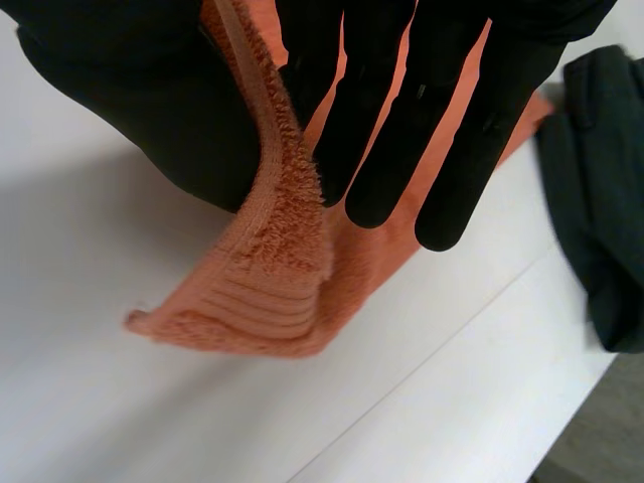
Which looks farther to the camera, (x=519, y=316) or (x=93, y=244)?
(x=519, y=316)

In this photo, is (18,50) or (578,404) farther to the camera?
(578,404)

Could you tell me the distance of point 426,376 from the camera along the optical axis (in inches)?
9.96

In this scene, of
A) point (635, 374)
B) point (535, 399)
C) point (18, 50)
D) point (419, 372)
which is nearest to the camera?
point (18, 50)

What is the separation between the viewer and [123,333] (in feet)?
0.588

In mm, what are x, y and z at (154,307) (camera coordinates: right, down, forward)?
(-77, 33, 186)

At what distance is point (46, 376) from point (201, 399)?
2.60 inches

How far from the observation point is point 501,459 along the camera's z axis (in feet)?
0.905

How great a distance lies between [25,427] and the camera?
0.162 metres

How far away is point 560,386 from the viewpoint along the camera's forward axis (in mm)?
314

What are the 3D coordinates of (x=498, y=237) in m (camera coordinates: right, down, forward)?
(0.137, 0.000, 0.300)

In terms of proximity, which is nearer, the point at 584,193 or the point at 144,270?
the point at 144,270

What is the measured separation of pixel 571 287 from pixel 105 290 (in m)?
0.347

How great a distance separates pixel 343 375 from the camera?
0.226 metres

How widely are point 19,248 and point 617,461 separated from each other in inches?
52.28

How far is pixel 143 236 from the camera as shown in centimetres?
18.7

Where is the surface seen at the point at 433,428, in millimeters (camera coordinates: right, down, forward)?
(73, 121, 251)

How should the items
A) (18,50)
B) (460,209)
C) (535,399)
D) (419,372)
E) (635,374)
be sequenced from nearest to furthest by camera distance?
(460,209) → (18,50) → (419,372) → (535,399) → (635,374)

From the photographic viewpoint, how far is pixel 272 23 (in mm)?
221

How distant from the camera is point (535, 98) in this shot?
0.338m

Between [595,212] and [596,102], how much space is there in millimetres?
82

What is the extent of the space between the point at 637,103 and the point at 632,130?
0.076 feet
